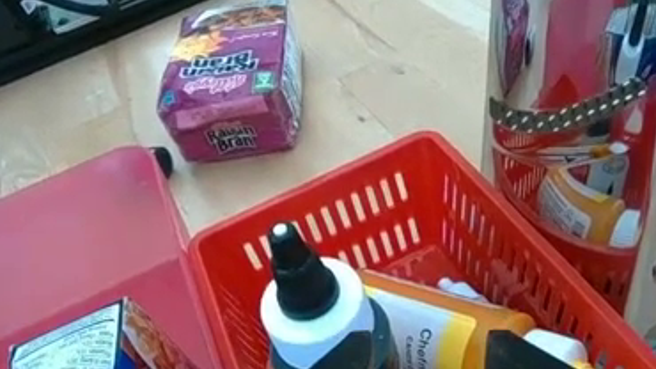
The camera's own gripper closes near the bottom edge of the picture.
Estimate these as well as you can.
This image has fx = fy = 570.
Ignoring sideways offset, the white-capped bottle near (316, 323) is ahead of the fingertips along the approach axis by 2.4cm.
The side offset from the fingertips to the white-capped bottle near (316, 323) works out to 2.3cm left.
